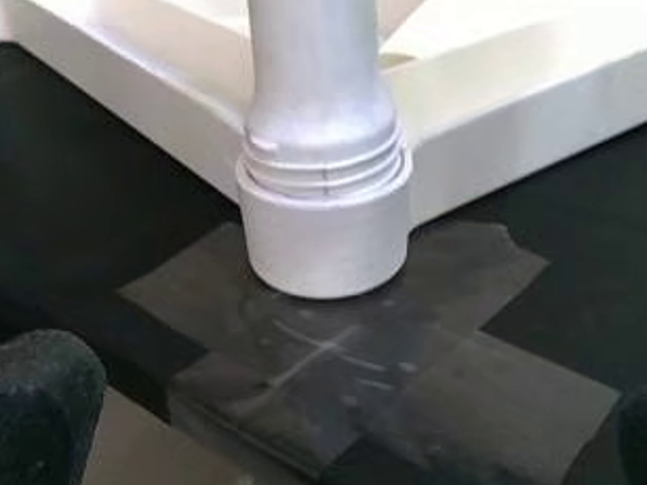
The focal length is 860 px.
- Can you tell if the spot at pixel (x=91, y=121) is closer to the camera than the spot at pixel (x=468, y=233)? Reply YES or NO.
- NO
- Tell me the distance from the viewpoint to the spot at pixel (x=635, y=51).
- Roughly 33.7 centimetres
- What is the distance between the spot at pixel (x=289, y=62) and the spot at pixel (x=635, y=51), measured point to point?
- Roughly 16.3 centimetres
